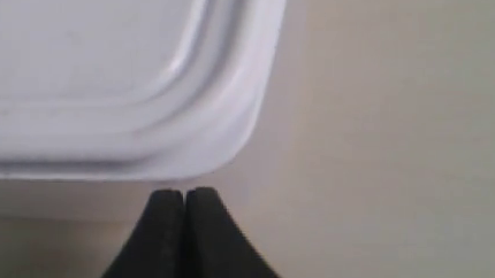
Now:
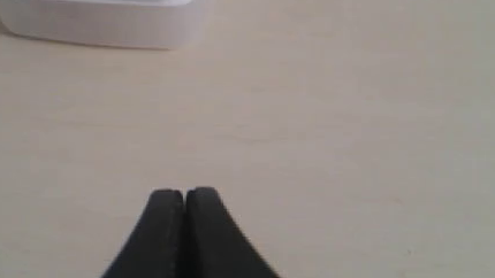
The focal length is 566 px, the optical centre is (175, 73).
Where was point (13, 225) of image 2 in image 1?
out of view
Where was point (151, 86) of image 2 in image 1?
hidden
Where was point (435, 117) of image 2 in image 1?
out of view
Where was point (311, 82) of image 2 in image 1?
out of view
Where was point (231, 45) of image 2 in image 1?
[374, 65]
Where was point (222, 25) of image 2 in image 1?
[331, 12]
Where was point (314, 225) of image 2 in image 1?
out of view
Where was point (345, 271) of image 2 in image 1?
out of view
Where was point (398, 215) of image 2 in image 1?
out of view
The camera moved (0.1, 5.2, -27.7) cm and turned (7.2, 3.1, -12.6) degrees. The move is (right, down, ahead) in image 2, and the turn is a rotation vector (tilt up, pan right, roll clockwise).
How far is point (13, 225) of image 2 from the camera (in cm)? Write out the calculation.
Same point in image 1: out of view, so can't triangulate
Depth by eye: about 37.5 cm
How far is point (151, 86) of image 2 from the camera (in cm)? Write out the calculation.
Same point in image 1: hidden, so can't triangulate
Depth by eye: about 42.8 cm
